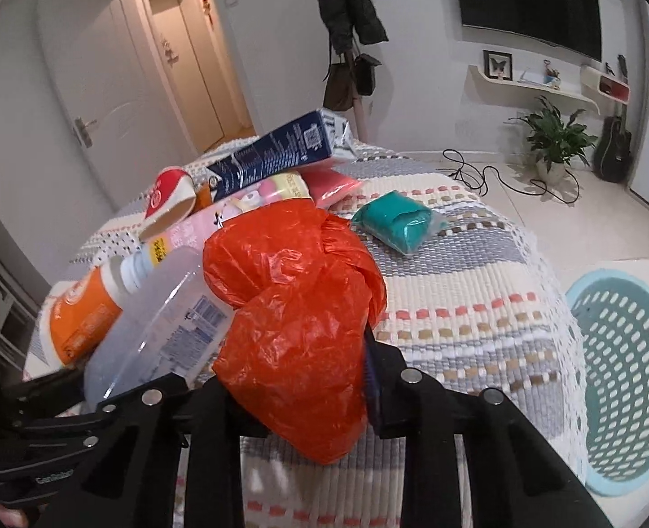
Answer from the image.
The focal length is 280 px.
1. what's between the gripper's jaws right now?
a crumpled red-orange plastic bag is between the jaws.
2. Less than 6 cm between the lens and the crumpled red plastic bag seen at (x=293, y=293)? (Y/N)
N.
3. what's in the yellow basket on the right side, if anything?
the basket on the right is light teal, not yellow, and it looks empty.
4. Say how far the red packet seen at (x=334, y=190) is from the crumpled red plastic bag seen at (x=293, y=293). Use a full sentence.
Measured in 3D, the distance from the red packet seen at (x=334, y=190) to the crumpled red plastic bag seen at (x=293, y=293) is 15.1 cm.
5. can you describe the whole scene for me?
a black gripper is reaching over a table covered with a striped woven cloth, where a pile of packaging, a cup and plastic bags sits. behind it is a room with a white door, a wall-mounted tv, a small shelf, a potted plant and a dark guitar. a light teal plastic basket stands on the right.
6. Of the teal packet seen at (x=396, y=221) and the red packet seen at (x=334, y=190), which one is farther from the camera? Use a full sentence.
Out of the red packet seen at (x=334, y=190) and the teal packet seen at (x=396, y=221), the one further from the camera is the red packet.
